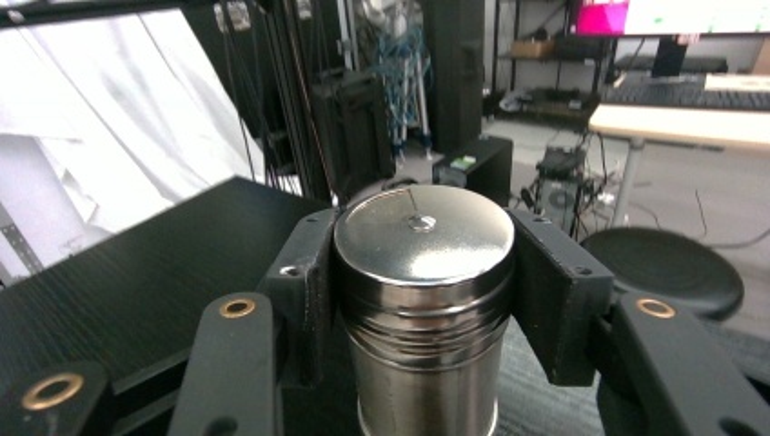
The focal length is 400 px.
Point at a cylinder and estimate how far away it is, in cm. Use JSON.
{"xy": [424, 238], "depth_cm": 7.7}
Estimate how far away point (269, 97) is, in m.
2.01
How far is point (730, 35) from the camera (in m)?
1.08
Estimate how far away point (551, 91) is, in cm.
288.4
